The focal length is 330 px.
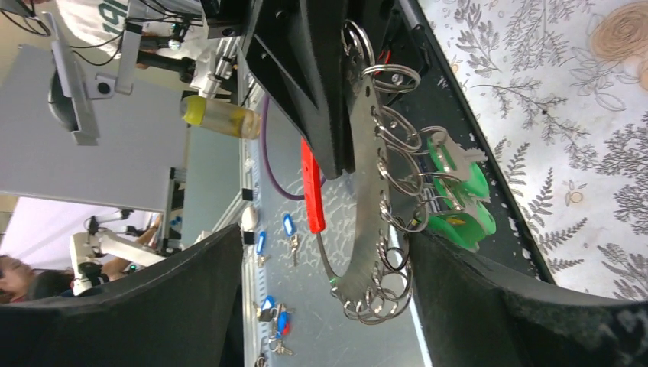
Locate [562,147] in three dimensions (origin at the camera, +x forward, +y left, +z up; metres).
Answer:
(0.243, -0.174, 0.029)

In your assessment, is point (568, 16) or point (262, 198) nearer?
point (568, 16)

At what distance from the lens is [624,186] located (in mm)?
209

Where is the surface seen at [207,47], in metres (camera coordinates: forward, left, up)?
(1.284, 0.468, 0.548)

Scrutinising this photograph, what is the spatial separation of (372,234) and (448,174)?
39 millimetres

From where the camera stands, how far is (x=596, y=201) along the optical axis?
0.721 feet

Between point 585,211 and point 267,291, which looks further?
point 267,291

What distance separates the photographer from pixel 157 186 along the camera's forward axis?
2172mm

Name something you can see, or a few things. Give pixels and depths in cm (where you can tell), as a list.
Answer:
- green-headed keys (458, 202): 13.5 cm
- keyring (361, 183)

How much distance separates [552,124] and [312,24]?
0.720 ft

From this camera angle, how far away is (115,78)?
2.284ft

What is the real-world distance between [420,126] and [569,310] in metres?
0.330

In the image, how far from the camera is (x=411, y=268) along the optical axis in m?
0.140

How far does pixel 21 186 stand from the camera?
183.4cm

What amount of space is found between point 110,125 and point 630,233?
102.17 inches

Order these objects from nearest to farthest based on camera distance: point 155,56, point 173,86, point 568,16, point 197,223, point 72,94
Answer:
point 568,16 → point 72,94 → point 155,56 → point 197,223 → point 173,86

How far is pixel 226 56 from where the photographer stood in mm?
1202

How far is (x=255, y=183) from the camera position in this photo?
75.4cm
